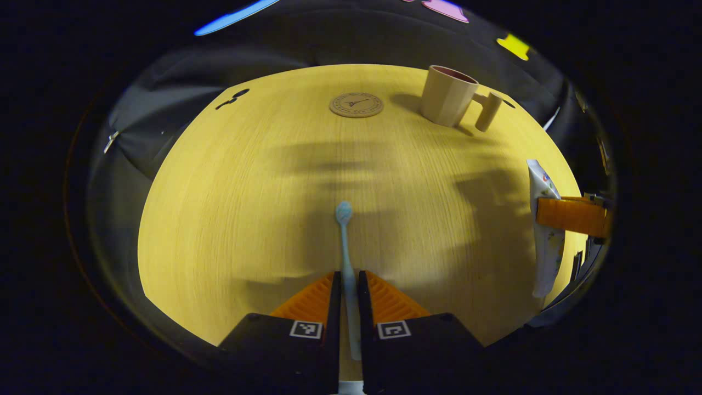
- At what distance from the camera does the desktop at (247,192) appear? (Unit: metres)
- roughly 0.187 metres
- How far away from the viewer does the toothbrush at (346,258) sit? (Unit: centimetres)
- roughly 15.0 centimetres
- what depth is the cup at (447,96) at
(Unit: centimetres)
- roughly 18.5 centimetres
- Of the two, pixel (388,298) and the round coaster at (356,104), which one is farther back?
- the round coaster at (356,104)
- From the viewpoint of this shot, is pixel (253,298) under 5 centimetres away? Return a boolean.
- false
